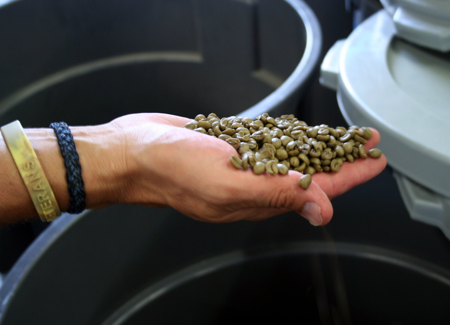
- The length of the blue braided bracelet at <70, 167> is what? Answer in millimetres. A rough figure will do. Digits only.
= 61
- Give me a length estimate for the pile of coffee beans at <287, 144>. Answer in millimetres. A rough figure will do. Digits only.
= 138
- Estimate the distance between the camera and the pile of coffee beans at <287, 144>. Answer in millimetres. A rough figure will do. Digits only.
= 432
